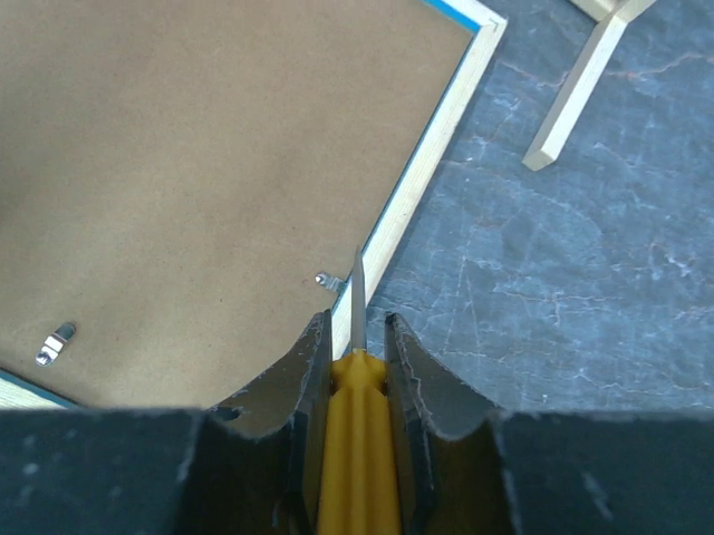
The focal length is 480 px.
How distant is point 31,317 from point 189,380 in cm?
8.2

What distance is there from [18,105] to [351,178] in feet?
0.586

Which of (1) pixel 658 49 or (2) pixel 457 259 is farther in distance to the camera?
(1) pixel 658 49

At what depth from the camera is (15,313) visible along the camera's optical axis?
23.8 centimetres

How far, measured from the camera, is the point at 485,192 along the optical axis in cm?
31.3

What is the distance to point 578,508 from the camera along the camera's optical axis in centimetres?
2.9

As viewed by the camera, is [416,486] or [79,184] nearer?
[416,486]

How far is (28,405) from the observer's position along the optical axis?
225mm

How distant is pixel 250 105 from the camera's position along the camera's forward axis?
27.8 cm

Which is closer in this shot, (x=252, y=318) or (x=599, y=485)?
(x=599, y=485)

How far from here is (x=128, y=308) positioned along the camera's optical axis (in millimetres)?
250

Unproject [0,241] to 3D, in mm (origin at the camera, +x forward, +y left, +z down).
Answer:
(241, 177, -13)

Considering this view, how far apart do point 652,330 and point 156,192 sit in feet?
1.076

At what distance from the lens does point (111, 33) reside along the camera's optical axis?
0.871ft

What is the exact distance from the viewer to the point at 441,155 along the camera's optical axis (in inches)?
11.66

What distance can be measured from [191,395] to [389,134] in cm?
18.8

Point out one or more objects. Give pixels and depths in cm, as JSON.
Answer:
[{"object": "yellow-handled screwdriver", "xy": [355, 447], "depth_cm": 9.2}, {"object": "metal clip", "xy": [328, 280], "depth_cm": 27.4}]

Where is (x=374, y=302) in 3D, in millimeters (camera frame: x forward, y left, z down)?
(285, -10, 21)
